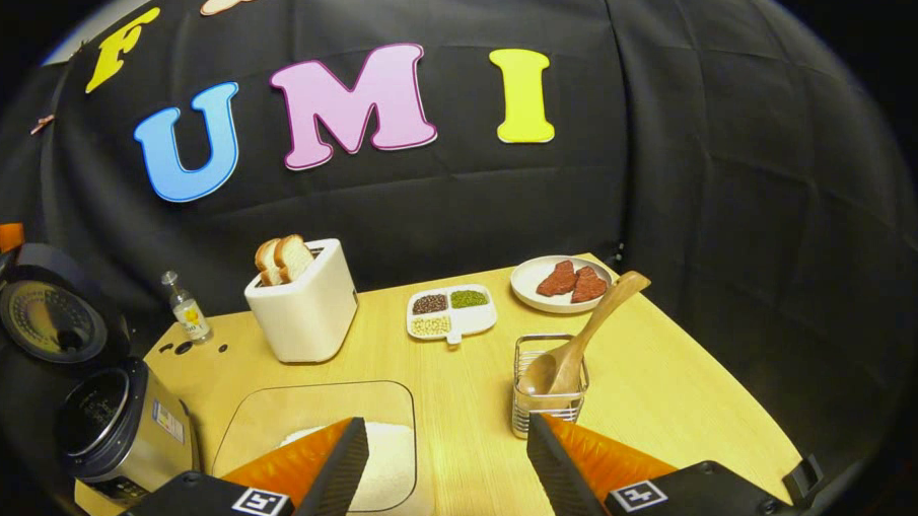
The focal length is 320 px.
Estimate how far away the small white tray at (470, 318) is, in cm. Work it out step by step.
Real span ≈ 16.4 cm
Opposite edges: (404, 322), (495, 309)
Span in pixels = √((495 - 404)² + (322 - 309)²) = 92 px
Depth = focal length · real span / span in pixels = 320 · 16.4 / 92 = 57.0 cm
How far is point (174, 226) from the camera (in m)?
0.630
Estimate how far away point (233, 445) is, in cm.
25.4
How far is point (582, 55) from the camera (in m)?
0.658
